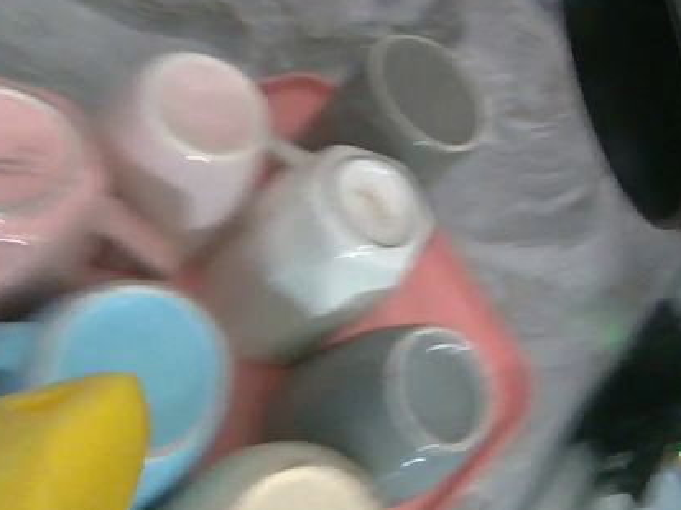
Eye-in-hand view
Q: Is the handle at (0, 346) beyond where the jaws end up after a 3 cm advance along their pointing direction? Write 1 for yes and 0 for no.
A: 1
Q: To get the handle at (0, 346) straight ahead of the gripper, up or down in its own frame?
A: down
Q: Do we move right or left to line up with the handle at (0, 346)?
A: left
